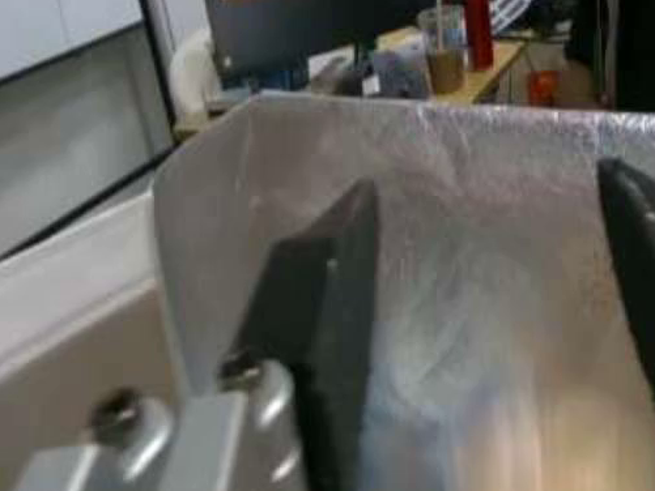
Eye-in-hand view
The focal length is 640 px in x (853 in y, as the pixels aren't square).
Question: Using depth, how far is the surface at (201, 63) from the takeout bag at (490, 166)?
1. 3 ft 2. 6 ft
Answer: 2. 6 ft

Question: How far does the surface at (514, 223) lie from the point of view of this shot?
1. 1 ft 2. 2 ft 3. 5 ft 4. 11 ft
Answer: 1. 1 ft

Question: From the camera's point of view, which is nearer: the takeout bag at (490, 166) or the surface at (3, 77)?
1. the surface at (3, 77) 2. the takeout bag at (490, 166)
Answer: 2. the takeout bag at (490, 166)

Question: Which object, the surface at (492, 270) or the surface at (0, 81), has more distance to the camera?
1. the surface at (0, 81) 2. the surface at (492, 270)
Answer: 1. the surface at (0, 81)

